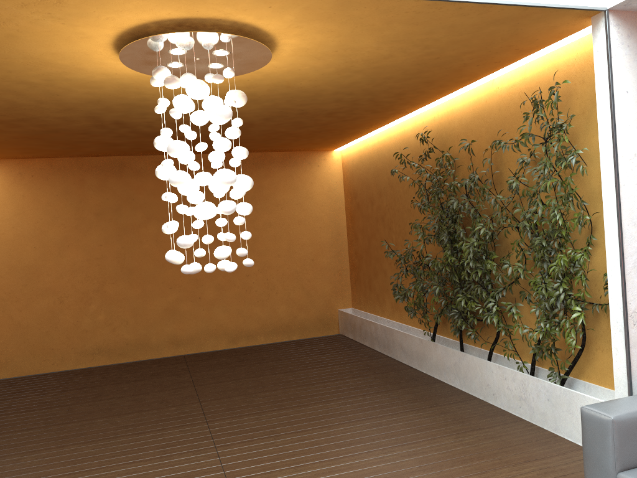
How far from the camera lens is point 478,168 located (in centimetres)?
543

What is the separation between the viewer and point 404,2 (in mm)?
3200

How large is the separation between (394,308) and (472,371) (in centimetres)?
225

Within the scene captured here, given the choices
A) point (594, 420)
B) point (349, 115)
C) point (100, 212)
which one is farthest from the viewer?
point (100, 212)

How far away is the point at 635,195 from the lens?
3.61 meters

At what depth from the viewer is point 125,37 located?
3420 mm

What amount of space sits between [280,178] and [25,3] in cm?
598

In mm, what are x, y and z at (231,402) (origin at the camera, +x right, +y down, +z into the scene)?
(-896, 1686, 5696)

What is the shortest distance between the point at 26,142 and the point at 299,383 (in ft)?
14.0

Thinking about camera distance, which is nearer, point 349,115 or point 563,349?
point 563,349

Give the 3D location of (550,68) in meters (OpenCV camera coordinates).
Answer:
(1.85, -1.36, 4.39)

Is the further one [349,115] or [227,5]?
[349,115]

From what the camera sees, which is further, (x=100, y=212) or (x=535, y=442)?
(x=100, y=212)

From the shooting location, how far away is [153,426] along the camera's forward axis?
5.12m

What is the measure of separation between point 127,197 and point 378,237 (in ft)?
12.1

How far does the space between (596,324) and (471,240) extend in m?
1.24

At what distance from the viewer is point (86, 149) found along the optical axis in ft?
23.8

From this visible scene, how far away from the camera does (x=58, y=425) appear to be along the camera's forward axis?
211 inches

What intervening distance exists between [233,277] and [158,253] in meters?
1.17

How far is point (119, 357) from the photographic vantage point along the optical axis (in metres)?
8.02

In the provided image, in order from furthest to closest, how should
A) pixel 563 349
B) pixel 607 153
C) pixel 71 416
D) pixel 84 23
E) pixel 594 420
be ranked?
pixel 71 416
pixel 563 349
pixel 607 153
pixel 84 23
pixel 594 420

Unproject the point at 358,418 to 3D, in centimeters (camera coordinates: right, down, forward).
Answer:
(35, 161, 494)

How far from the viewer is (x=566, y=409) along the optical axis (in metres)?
4.15
